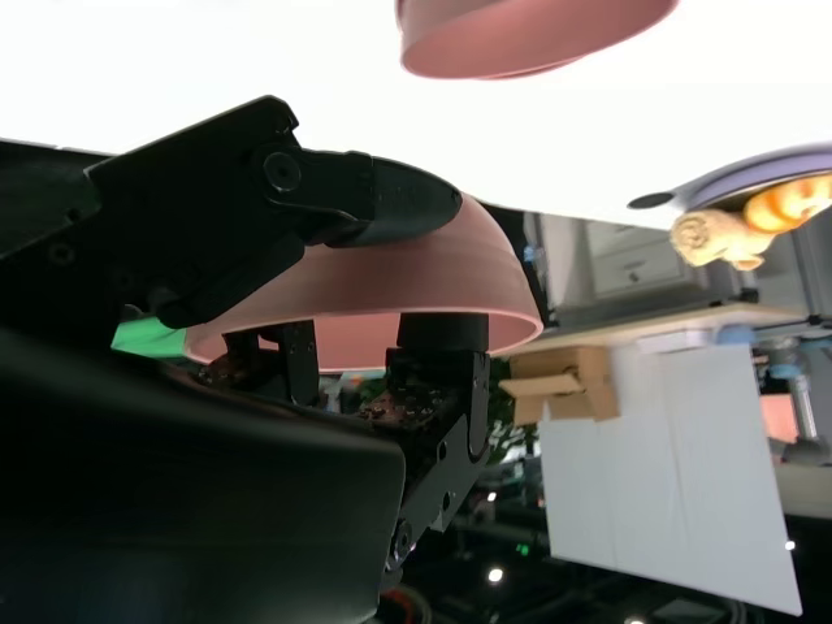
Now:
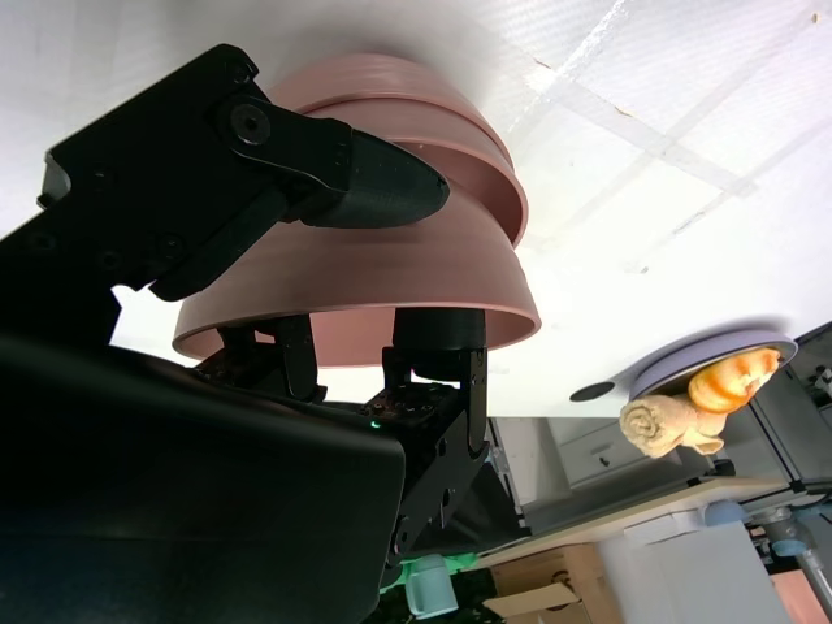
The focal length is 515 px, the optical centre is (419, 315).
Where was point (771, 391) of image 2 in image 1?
[821, 227]
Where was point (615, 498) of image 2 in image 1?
[637, 310]
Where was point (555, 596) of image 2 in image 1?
[563, 384]
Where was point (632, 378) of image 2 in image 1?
[692, 192]
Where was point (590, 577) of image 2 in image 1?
[597, 374]
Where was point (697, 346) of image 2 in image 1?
[768, 165]
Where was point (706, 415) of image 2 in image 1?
[754, 234]
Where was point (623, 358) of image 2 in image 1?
[690, 169]
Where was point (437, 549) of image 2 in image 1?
hidden
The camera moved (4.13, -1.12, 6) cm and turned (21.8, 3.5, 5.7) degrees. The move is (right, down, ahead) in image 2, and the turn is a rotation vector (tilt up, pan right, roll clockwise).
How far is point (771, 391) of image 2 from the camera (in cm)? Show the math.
In image 1: (821, 227)
Lens distortion: small
With the camera's turn undone = (821, 227) rotated by (-21.8, -3.5, -5.7) degrees = (770, 388)
Disparity in y = 388 - 391 = -3 px, too small to triangulate
Depth ≈ 193.0 cm
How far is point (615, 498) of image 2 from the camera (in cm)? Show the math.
In image 1: (637, 310)
Lens distortion: small
With the camera's turn undone = (637, 310) rotated by (-21.8, -3.5, -5.7) degrees = (621, 491)
Disparity in y = 491 - 498 = -7 px, too small to triangulate
Depth ≈ 174.5 cm
